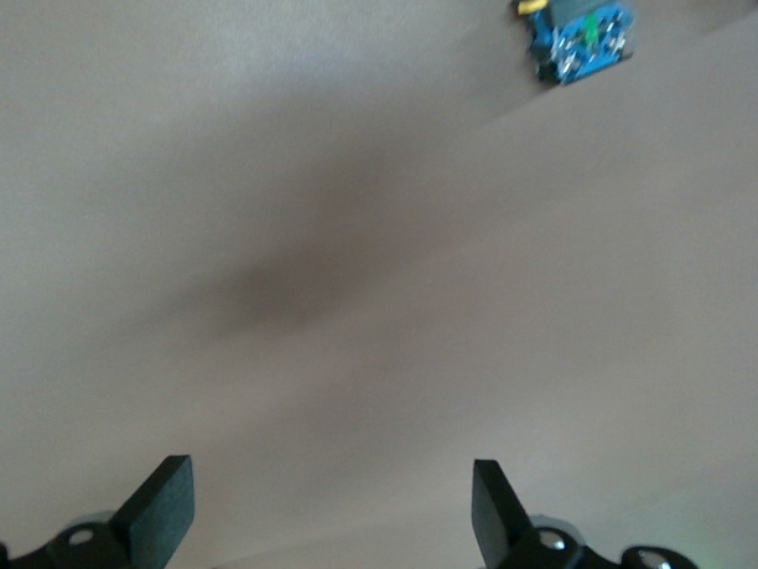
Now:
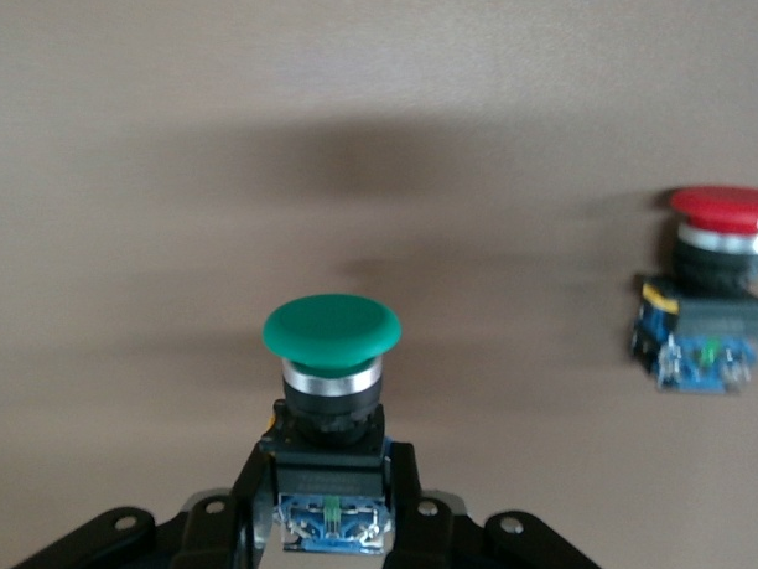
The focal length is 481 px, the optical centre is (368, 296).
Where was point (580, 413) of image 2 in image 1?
[523, 155]
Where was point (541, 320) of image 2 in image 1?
[451, 83]
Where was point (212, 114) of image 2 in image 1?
[94, 23]
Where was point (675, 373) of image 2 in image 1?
[572, 64]
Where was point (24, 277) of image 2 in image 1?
[14, 251]
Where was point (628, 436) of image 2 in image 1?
[573, 159]
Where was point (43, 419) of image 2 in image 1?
[92, 374]
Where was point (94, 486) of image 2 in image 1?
[161, 416]
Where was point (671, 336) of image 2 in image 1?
[555, 33]
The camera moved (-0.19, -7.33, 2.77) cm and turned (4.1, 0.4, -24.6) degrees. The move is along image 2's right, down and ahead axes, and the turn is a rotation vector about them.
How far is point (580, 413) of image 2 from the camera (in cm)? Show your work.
Same point in image 1: (523, 155)
Lens distortion: small
Without the rotation = (523, 155) rotated by (-4.1, -0.4, 24.6) degrees = (554, 266)
Parallax in y = 266 − 413 = -147 px
Pixels from centre = 266 − 296 = -30 px
Depth = (focal length × move down − pixels from centre × move ahead) / parallax = (481 × (-7.33) − (-30) × 2.77) / (-147) = (-3525.73 − (-83.1)) / (-147) = -3442.63 / (-147) = 23.4 cm
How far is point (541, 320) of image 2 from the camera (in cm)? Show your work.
Same point in image 1: (451, 83)
Lens distortion: small
Without the rotation = (451, 83) rotated by (-4.1, -0.4, 24.6) degrees = (517, 173)
Parallax in y = 173 − 320 = -147 px
Pixels from centre = 173 − 296 = -123 px
Depth = (focal length × move down − pixels from centre × move ahead) / parallax = (481 × (-7.33) − (-123) × 2.77) / (-147) = (-3525.73 − (-340.71)) / (-147) = -3185.02 / (-147) = 21.7 cm
